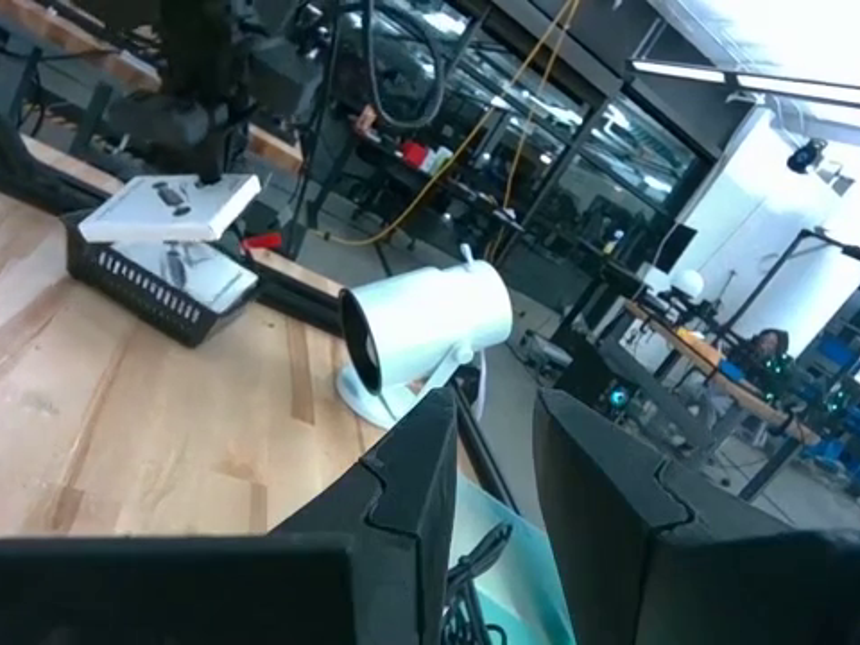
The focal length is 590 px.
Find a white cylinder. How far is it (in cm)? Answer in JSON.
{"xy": [420, 314], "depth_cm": 54.4}
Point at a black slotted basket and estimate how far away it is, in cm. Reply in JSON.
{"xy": [101, 267], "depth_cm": 47.0}
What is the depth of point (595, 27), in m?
4.088
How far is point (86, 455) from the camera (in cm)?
34.9
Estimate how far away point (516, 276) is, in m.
4.478
